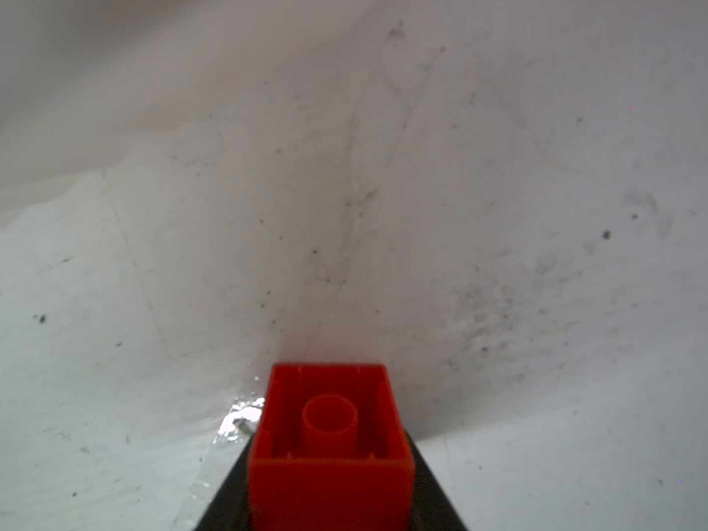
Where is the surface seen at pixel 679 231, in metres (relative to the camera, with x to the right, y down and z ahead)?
(0.076, -0.008, 0.086)

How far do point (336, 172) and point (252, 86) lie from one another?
0.085ft

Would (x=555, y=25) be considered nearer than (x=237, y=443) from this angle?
Yes

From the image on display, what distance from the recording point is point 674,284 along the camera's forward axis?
8.9cm

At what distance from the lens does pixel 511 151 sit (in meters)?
0.08

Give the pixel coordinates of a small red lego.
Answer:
(331, 449)

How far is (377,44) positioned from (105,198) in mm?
72

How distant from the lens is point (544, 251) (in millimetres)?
86

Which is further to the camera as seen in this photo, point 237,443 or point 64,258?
point 237,443

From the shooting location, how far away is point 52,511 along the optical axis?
103 mm

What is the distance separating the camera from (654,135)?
0.08 meters

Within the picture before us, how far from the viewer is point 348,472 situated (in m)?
0.07

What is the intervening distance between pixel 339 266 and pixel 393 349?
2.7 centimetres

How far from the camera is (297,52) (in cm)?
7.0

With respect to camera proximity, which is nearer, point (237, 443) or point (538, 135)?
point (538, 135)

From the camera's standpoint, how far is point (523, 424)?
0.10 m

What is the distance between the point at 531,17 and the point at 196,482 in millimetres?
146

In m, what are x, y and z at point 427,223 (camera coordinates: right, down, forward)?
(0.017, -0.010, 0.083)
